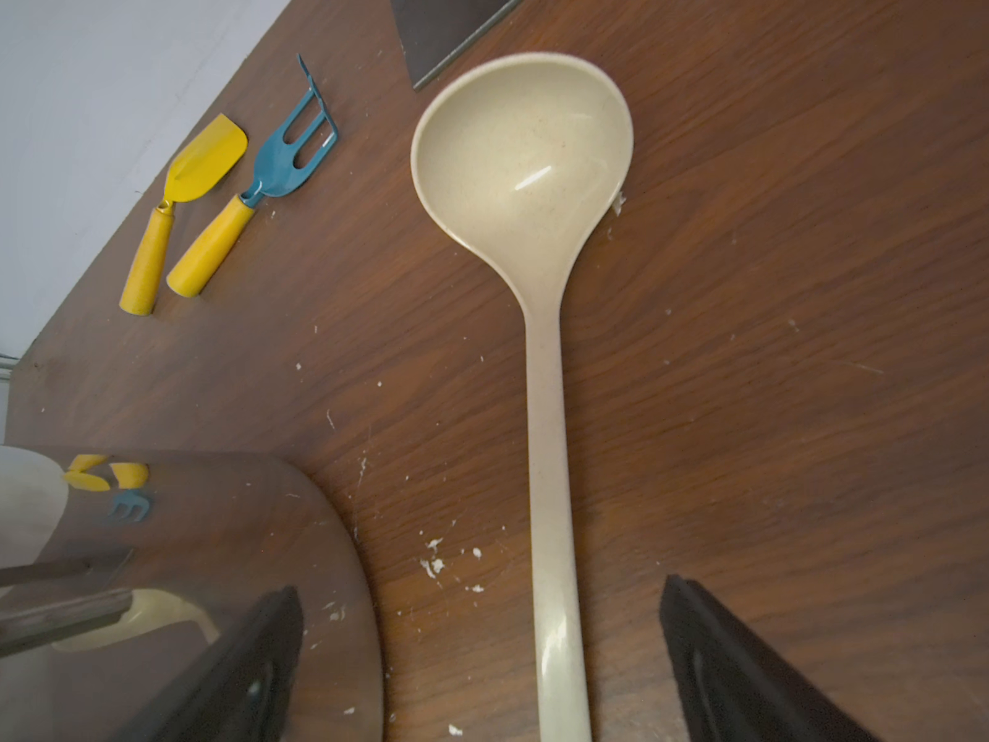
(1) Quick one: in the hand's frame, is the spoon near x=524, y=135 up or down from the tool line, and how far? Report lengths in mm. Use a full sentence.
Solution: The up/down offset of the spoon near x=524, y=135 from the tool axis, in gripper coordinates, is 94 mm up.
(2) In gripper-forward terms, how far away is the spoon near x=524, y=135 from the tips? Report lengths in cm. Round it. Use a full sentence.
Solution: The along-axis distance from the fingertips to the spoon near x=524, y=135 works out to 15 cm.
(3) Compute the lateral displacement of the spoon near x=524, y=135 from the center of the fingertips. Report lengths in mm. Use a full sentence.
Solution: Seen from the wrist camera, the spoon near x=524, y=135 is offset from the fingertips by 25 mm to the right.
